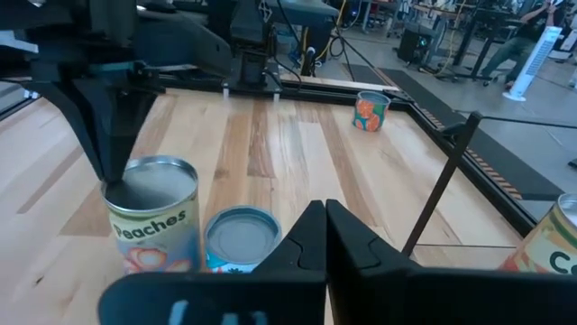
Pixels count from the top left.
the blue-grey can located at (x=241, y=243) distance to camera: 23.9 cm
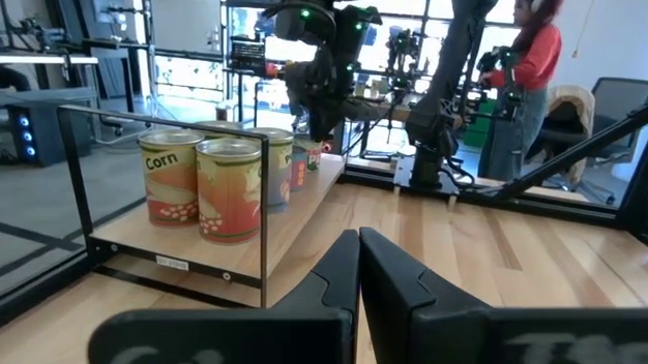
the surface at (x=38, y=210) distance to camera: 197.8 cm
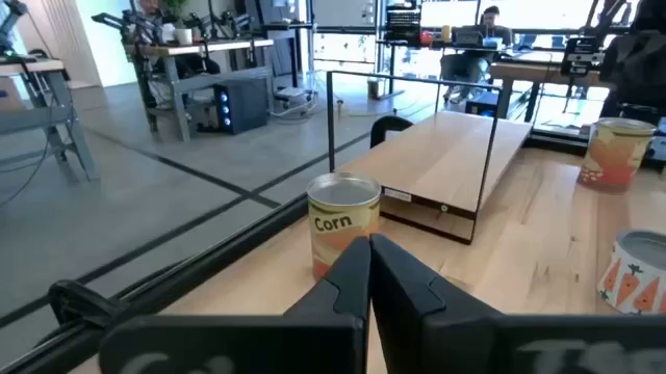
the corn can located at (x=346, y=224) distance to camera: 28.9 cm
